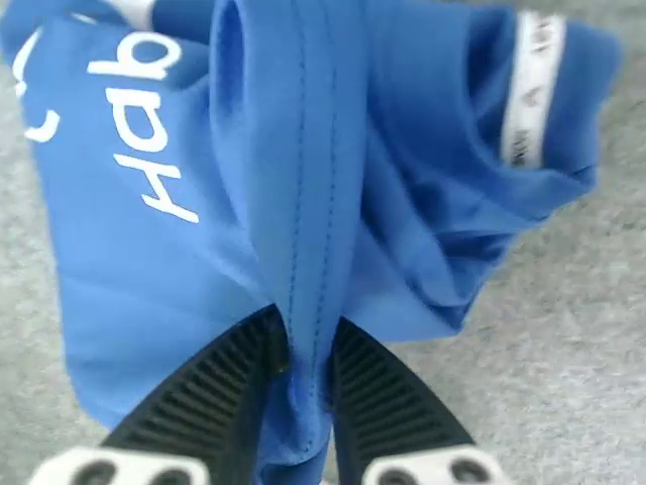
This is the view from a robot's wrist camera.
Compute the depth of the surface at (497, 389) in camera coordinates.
22.6 cm
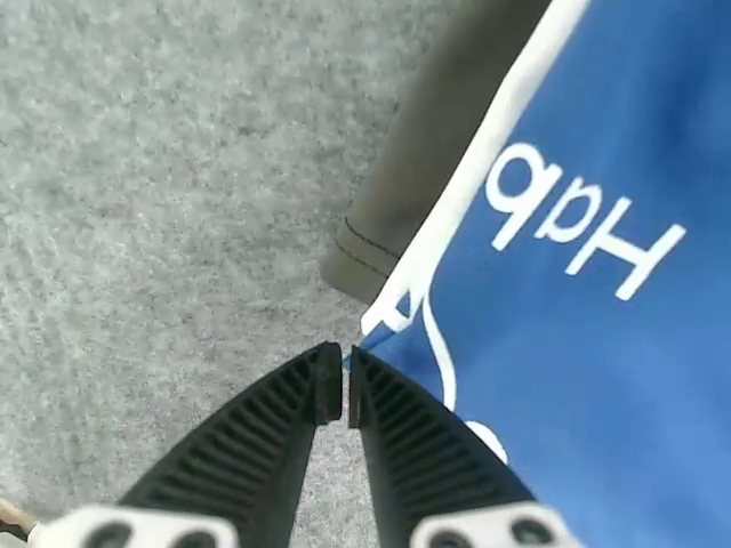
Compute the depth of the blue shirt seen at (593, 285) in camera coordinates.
12.9 cm
